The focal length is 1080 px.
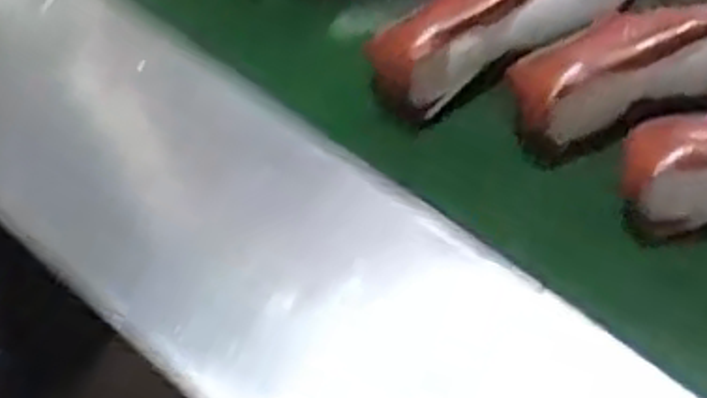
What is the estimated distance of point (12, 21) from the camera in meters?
1.434

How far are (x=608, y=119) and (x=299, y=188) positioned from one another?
10.64 inches

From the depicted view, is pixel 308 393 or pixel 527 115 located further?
pixel 527 115

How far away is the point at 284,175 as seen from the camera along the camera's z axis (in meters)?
0.950

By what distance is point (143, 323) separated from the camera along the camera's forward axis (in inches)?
33.79

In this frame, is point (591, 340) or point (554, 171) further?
point (554, 171)

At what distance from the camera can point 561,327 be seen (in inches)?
31.51

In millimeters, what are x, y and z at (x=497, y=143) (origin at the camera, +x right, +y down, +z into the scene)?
(127, -48, 943)

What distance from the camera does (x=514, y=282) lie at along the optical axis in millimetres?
833

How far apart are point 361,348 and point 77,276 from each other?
9.44 inches

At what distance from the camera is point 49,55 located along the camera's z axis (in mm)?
1425

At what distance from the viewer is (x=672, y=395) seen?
2.468ft

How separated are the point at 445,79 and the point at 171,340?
32.3cm

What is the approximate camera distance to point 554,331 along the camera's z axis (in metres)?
0.799

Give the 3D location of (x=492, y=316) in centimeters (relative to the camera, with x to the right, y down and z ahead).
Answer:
(10.5, 8.8, 81.6)

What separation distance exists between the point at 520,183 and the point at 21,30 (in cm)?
77.3

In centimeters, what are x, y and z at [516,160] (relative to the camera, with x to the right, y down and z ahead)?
(14.3, -3.3, 94.1)

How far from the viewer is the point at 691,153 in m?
0.798

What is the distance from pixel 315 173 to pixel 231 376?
206 millimetres

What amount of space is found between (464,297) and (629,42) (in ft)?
0.877

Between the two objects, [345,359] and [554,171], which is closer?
[345,359]
